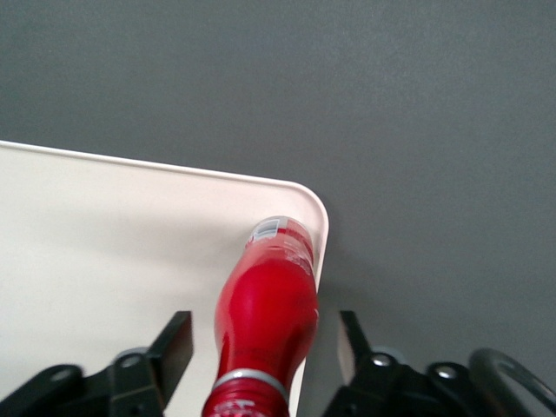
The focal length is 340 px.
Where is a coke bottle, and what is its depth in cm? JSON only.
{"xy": [267, 313], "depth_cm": 12.0}
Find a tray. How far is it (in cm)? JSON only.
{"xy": [115, 243], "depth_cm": 27.8}
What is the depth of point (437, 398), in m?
0.088
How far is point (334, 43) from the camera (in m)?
0.245
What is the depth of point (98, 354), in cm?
29.8
